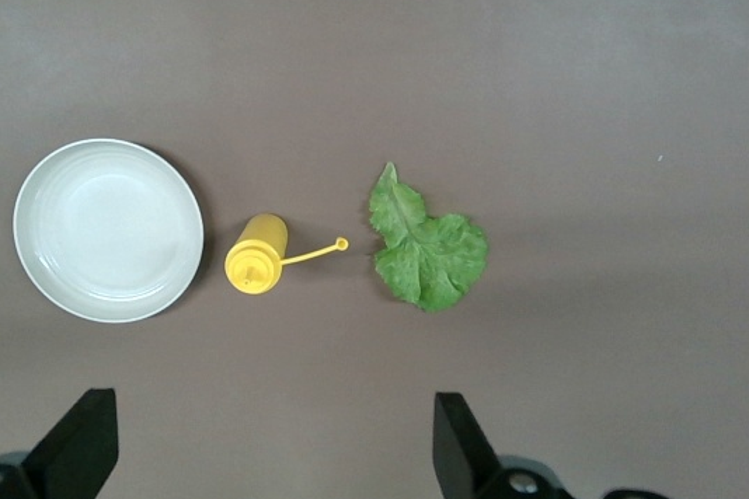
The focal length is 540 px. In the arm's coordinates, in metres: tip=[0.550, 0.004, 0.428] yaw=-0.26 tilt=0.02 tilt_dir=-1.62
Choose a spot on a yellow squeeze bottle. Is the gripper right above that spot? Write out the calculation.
Yellow squeeze bottle: at (254, 261)
Where the gripper would land: (300, 208)
Offset right in the picture ≈ -0.036 m
Offset up in the picture ≈ -0.022 m
Picture right, in the arm's axes = (cos(yaw), sin(yaw)) = (cos(-0.26), sin(-0.26)) = (0.966, -0.257)
Picture up, in the arm's axes = (-sin(yaw), cos(yaw)) = (0.257, 0.966)
Move = offset right × picture right + offset up × picture up = -0.036 × (0.966, -0.257) + (-0.022) × (0.257, 0.966) = (-0.040, -0.012) m
New position = tip + move = (0.550, 0.004) + (-0.040, -0.012) = (0.510, -0.008) m
Distance to move = √((-0.040)² + (-0.012)²) = 0.042 m
Lined up (within 0.02 m)? 0.042 ≥ 0.02, so no
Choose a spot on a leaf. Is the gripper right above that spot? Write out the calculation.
Leaf: at (432, 258)
Where the gripper would land: (300, 208)
Offset right in the picture ≈ 0.142 m
Offset up in the picture ≈ -0.055 m
Picture right, in the arm's axes = (cos(yaw), sin(yaw)) = (cos(-0.26), sin(-0.26)) = (0.966, -0.257)
Picture up, in the arm's axes = (-sin(yaw), cos(yaw)) = (0.257, 0.966)
Move = offset right × picture right + offset up × picture up = 0.142 × (0.966, -0.257) + (-0.055) × (0.257, 0.966) = (0.123, -0.090) m
New position = tip + move = (0.550, 0.004) + (0.123, -0.090) = (0.673, -0.086) m
Distance to move = √(0.123² + (-0.090)²) = 0.152 m
Lined up (within 0.02 m)? 0.152 ≥ 0.02, so no
